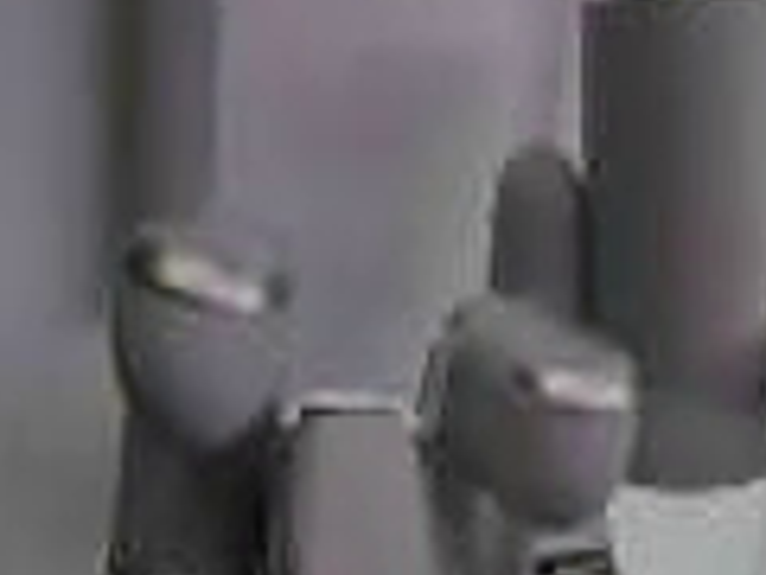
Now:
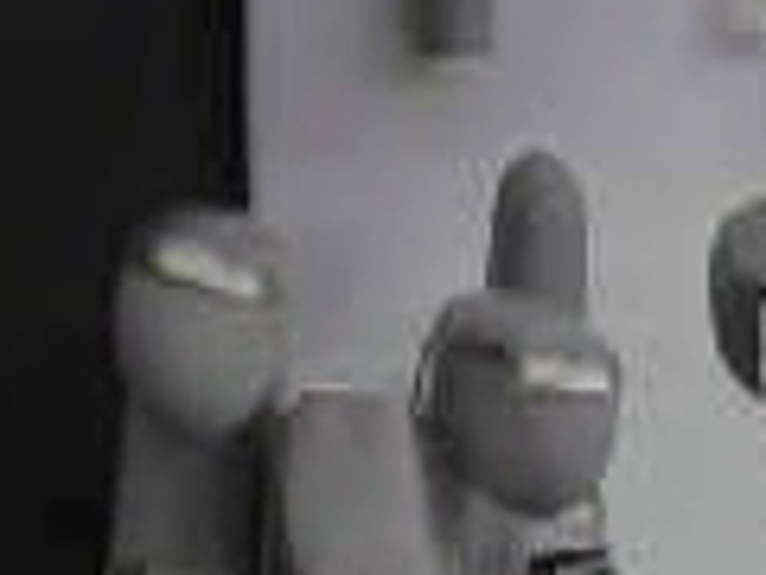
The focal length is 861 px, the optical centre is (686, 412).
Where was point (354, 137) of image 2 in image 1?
[71, 363]
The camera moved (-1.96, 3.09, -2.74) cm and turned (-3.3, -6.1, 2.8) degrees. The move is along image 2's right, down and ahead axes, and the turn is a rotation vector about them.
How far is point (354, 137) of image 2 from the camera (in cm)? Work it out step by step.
In image 1: (71, 363)
Lens distortion: too large to triangulate
Estimated depth: about 14.2 cm
